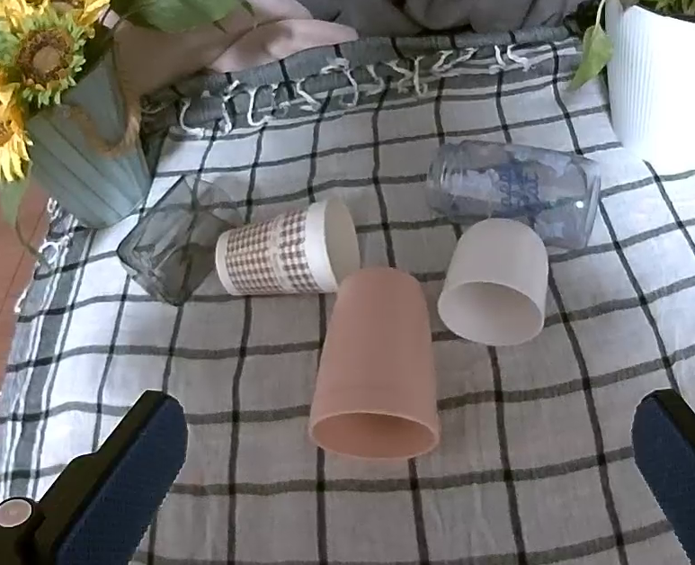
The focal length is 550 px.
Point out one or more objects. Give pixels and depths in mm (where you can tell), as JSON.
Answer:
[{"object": "white cup", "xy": [495, 285], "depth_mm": 326}, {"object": "clear printed glass", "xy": [513, 186]}, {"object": "grey glass", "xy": [172, 245]}, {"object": "white plant pot", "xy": [680, 87], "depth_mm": 344}, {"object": "pink cup", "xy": [374, 371], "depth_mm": 296}, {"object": "houndstooth paper cup", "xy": [284, 249], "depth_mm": 378}]

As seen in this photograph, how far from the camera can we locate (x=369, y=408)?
0.280 m

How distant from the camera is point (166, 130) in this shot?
1.898 ft

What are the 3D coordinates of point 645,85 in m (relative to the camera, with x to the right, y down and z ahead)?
(0.229, -0.150, 0.364)

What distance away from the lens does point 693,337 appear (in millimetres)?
325

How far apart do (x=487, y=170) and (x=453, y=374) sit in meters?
0.143

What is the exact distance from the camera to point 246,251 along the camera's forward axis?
39.2 cm

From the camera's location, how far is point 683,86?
0.341 m

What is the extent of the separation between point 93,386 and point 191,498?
0.442ft

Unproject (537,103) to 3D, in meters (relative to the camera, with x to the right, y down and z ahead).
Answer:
(0.185, -0.176, 0.501)

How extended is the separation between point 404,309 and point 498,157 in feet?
0.441

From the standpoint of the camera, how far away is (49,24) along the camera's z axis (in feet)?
1.085

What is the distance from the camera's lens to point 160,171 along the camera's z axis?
560 millimetres

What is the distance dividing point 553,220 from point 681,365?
0.137 metres

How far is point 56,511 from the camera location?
0.074 metres

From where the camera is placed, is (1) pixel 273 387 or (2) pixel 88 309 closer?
(1) pixel 273 387

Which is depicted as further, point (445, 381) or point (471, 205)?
point (471, 205)

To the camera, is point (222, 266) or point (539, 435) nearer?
point (539, 435)
